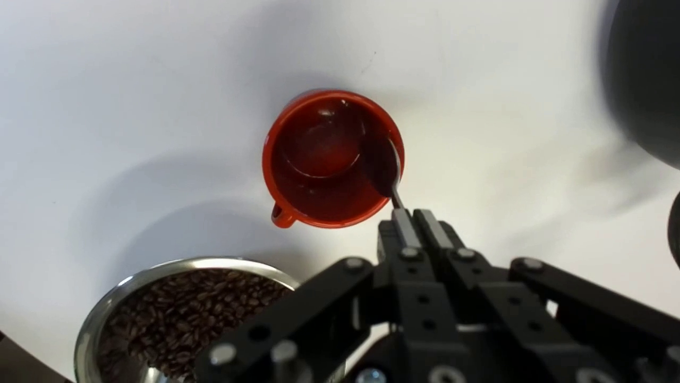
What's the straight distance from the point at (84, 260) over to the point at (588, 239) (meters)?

Somewhere around 0.492 meters.

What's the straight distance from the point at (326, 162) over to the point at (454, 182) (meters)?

Somewhere around 0.126 meters.

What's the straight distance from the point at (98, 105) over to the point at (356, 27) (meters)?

Somewhere around 0.207 meters.

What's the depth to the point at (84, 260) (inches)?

Roughly 13.4 inches from the viewpoint.

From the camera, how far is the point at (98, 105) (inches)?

That's 11.8 inches.

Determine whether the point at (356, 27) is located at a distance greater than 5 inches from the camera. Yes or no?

yes

